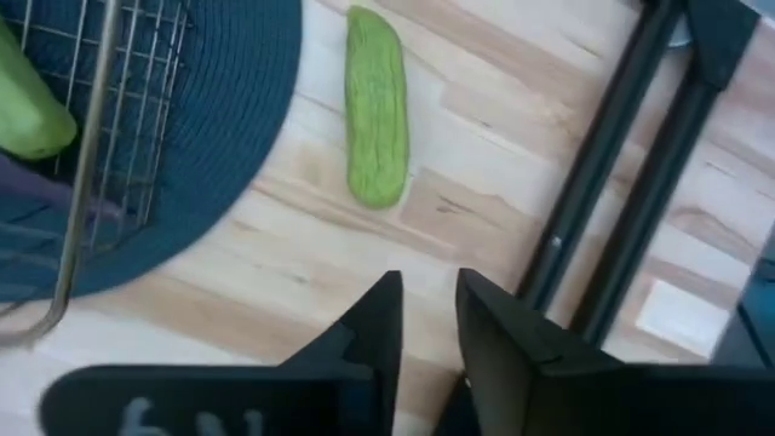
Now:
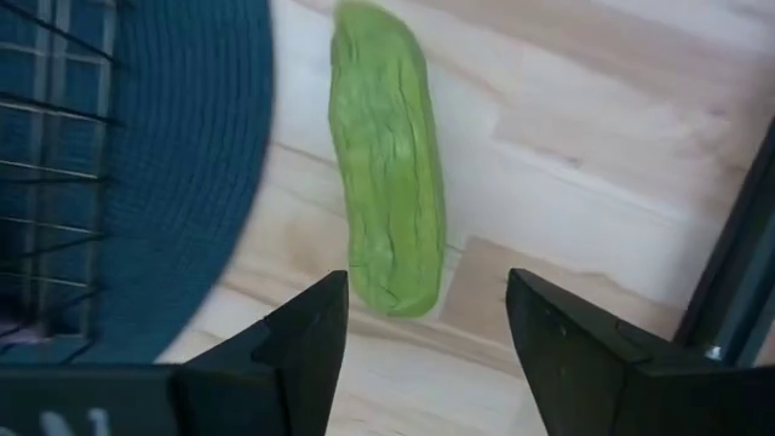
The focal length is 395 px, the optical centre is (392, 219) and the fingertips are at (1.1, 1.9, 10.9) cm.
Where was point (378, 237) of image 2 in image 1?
[370, 152]
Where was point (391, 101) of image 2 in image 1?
[384, 71]
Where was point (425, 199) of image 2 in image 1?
[399, 134]
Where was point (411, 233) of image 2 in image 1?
[389, 152]
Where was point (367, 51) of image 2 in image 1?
[371, 39]
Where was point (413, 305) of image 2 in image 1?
[387, 195]
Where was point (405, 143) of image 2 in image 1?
[390, 97]
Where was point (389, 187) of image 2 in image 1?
[379, 123]
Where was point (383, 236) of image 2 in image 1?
[373, 152]
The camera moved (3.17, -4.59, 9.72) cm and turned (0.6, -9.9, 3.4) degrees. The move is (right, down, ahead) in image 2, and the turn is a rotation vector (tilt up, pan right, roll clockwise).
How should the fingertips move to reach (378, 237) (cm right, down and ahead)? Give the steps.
Same point in image 1: (370, 152)
Lens distortion: small
Corrected for the turn = (370, 152) rotated by (-0.6, 9.9, -3.4) degrees = (435, 155)
Disparity in y = 155 − 237 = -82 px
Pixels from centre = 155 − 219 = -64 px
Depth = (focal length × move down − pixels from centre × move ahead) / disparity = (395 × (-4.59) − (-64) × 9.72) / (-82) = (-1813.05 − (-622.08)) / (-82) = -1190.97 / (-82) = 14.5 cm
Right of the camera = (x − centre x) × depth / focal length = (378 − 392) × 14.5 / 395 = -0.5 cm
Down from the camera = (y − centre y) × depth / focal length = (237 − 219) × 14.5 / 395 = 0.7 cm
From the fingertips = (right, down, depth) − fingertips = (-0.5, 0.7, 14.5) − (1.1, 1.9, 10.9) = (-1.6, -1.2, 3.6) cm
Between the fingers? no
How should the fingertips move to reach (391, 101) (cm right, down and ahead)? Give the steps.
Same point in image 1: (384, 71)
Lens distortion: small
Corrected for the turn = (384, 71) rotated by (-0.6, 9.9, -3.4) degrees = (444, 73)
Disparity in x = 444 − 391 = 53 px
Pixels from centre = 444 − 392 = 52 px
Depth = (focal length × move right − pixels from centre × move ahead) / disparity = (395 × 3.17 − 52 × 9.72) / 53 = (1252.15 − 505.44) / 53 = 746.71 / 53 = 14.1 cm
Right of the camera = (x − centre x) × depth / focal length = (391 − 392) × 14.1 / 395 = 0.0 cm
Down from the camera = (y − centre y) × depth / focal length = (101 − 219) × 14.1 / 395 = -4.2 cm
From the fingertips = (right, down, depth) − fingertips = (0.0, -4.2, 14.1) − (1.1, 1.9, 10.9) = (-1.1, -6.1, 3.2) cm
Between the fingers? no
